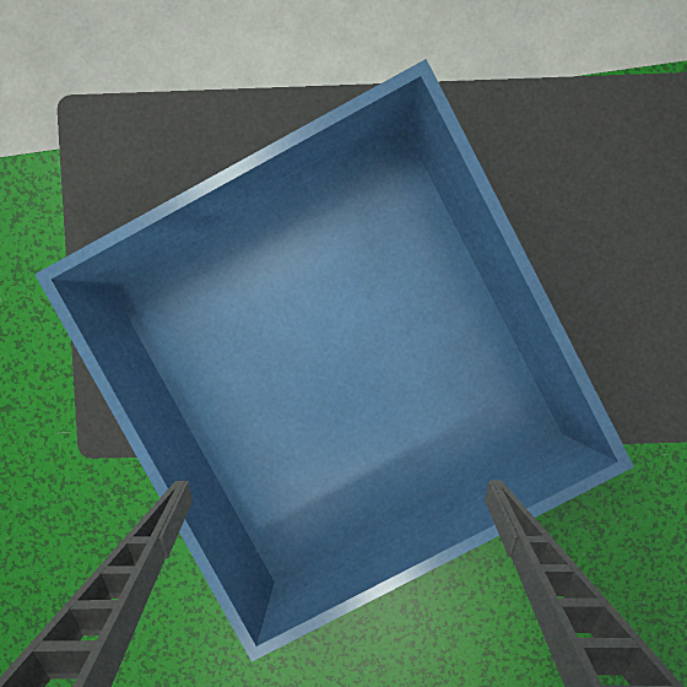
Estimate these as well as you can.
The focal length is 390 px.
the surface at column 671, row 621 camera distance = 0.31 m
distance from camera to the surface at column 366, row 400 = 0.30 m
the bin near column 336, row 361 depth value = 0.30 m
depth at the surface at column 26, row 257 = 0.30 m
